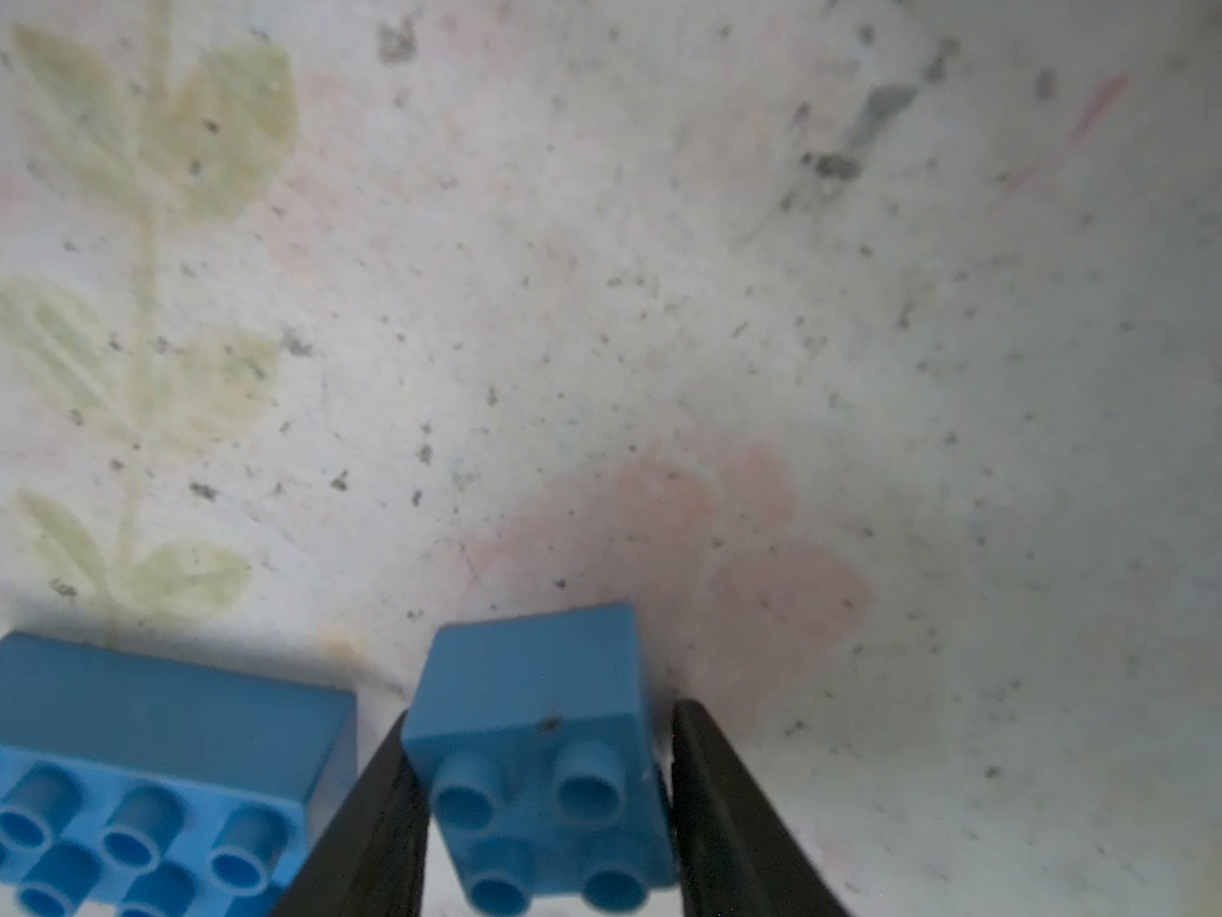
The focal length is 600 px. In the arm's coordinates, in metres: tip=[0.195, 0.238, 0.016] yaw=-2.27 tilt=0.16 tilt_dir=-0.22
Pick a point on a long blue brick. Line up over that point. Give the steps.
Long blue brick: pixel (157, 781)
Going straight down, the gripper lands at: (547, 745)
Gap right in the image ~ -0.056 m
Gap up in the image ~ 0.001 m
Image right, in the arm's axes = (cos(yaw), sin(yaw)) = (cos(-2.27), sin(-2.27)) = (-0.644, -0.765)
Image up, in the arm's axes = (-sin(yaw), cos(yaw)) = (0.765, -0.644)
Move = gap right * image right + gap up * image up = -0.056 * (-0.644, -0.765) + 0.001 * (0.765, -0.644) = (0.037, 0.042) m
New position = tip + move = (0.195, 0.238) + (0.037, 0.042) = (0.232, 0.280) m
Length of the move = sqrt(0.037**2 + 0.042**2) = 0.056 m
Lined up to begin with (within 0.02 m)? 0.056 >= 0.02, so no
